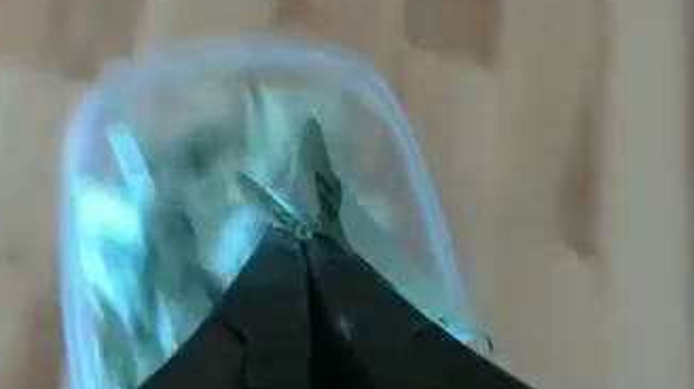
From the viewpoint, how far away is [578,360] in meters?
0.257

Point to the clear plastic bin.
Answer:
(411, 189)

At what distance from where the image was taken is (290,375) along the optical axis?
6.6 cm

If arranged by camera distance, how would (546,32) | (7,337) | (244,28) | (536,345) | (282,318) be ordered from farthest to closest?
(546,32), (536,345), (244,28), (7,337), (282,318)

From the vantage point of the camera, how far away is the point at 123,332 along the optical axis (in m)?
0.181

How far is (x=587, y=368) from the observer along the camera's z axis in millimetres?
258

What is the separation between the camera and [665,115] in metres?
0.295

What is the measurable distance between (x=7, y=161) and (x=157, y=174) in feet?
0.151

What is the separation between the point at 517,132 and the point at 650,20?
0.290ft

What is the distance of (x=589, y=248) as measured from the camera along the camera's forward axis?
0.878ft

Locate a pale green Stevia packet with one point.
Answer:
(295, 195)

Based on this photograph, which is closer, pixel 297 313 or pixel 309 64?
pixel 297 313

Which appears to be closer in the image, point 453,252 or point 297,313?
point 297,313

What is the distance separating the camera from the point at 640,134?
28.8cm

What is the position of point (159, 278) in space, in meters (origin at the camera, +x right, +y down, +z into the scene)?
(-0.051, 0.023, 0.181)

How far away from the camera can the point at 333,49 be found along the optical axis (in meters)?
0.241

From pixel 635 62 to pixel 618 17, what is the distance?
20 mm

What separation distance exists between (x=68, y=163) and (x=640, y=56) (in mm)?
230

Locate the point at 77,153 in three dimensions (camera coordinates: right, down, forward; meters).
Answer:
(-0.082, -0.012, 0.200)
